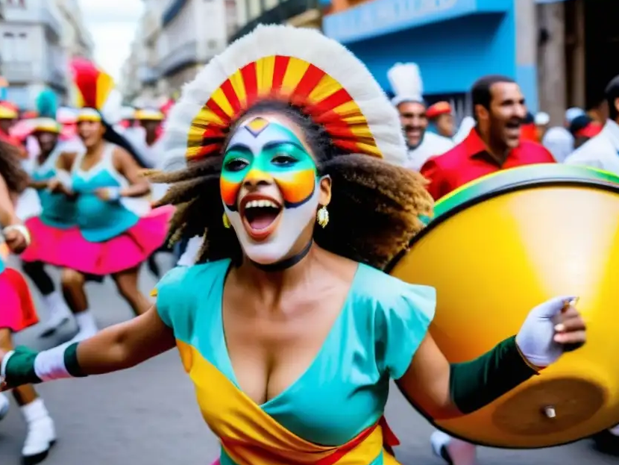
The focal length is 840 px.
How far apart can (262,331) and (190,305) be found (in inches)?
8.3

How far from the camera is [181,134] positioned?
206cm

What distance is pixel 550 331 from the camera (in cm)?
165

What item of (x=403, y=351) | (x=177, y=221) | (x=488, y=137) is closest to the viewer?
(x=403, y=351)

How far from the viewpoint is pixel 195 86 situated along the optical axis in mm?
2010

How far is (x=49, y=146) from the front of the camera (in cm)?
853

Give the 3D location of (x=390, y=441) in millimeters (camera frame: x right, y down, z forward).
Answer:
(204, 526, 2121)

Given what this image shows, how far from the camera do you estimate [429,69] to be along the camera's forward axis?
49.7 ft

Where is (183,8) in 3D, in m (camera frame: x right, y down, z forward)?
(-8.95, -15.85, 59.93)

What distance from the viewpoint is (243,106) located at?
77.8 inches

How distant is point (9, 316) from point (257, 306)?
2596mm

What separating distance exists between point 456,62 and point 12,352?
1285 centimetres

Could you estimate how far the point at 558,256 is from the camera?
76.5 inches

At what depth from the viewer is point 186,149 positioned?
6.82ft

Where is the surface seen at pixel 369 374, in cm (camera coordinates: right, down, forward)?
(13, 31, 182)

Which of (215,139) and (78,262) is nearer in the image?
(215,139)

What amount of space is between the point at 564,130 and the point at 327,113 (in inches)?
343

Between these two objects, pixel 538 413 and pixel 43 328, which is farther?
pixel 43 328

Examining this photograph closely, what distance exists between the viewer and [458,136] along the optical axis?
20.2 feet

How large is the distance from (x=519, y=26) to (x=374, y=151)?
37.2ft

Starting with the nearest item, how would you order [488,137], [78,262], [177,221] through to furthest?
[177,221] → [488,137] → [78,262]

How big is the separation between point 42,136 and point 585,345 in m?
7.41

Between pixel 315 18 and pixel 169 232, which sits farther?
pixel 315 18
